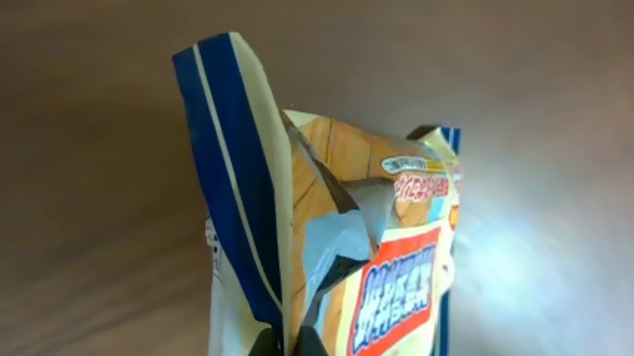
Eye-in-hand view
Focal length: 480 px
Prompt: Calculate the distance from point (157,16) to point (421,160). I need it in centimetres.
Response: Around 13.7 centimeters.

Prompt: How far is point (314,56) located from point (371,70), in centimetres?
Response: The distance is about 3.4 centimeters.

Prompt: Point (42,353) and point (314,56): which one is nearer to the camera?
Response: It's point (42,353).

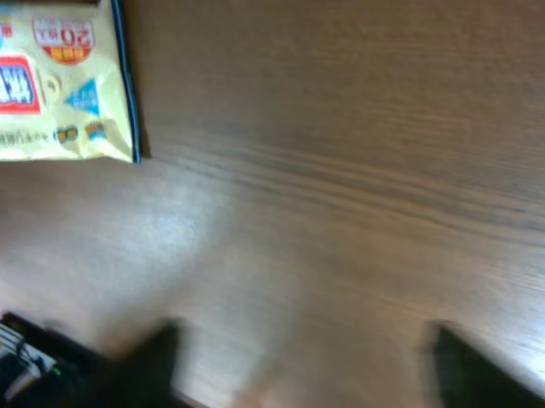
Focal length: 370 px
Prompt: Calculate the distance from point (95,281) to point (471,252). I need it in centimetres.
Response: Around 43.7 centimeters.

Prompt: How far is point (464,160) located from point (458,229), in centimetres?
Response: The distance is about 4.6 centimeters.

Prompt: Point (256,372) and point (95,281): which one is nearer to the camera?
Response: It's point (256,372).

